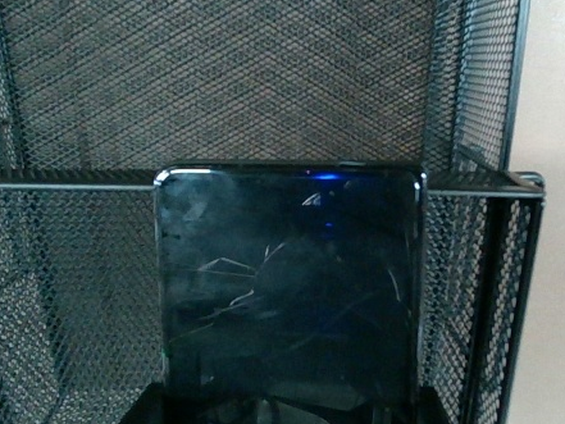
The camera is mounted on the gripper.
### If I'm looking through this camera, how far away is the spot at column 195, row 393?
About 14 centimeters

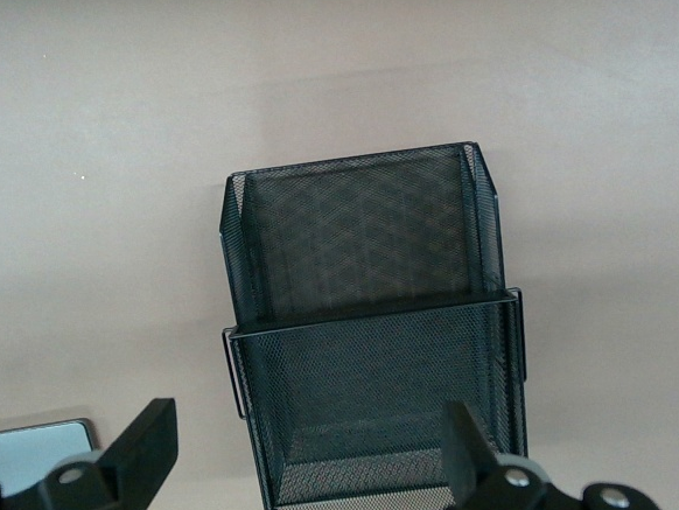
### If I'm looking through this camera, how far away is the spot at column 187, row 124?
About 50 centimeters

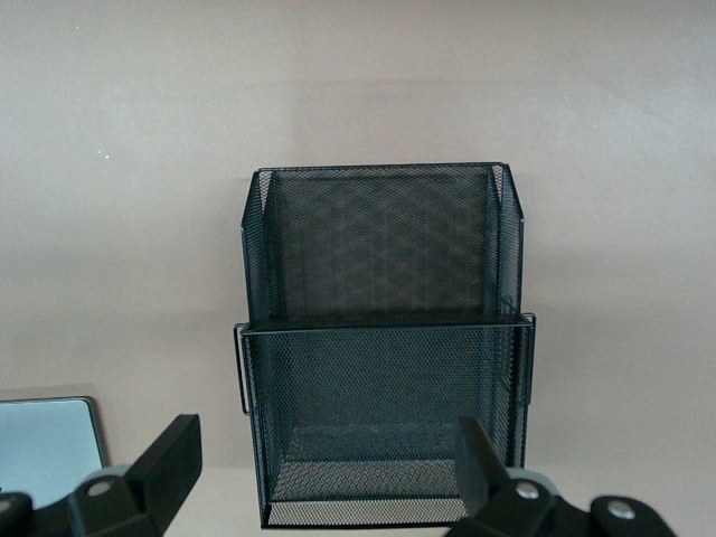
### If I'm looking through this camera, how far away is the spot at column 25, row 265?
About 51 centimeters

